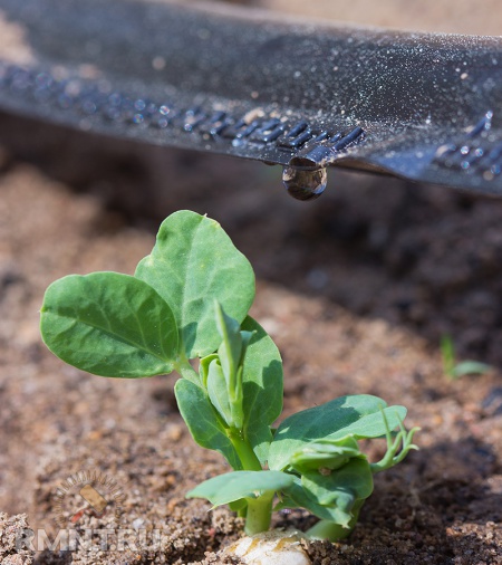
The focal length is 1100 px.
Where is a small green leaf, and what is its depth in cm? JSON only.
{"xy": [261, 388], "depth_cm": 12.8}
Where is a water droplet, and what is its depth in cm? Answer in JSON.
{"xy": [305, 182], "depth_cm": 13.7}
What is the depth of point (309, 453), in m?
0.118
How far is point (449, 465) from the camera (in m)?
0.155
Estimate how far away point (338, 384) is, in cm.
17.9
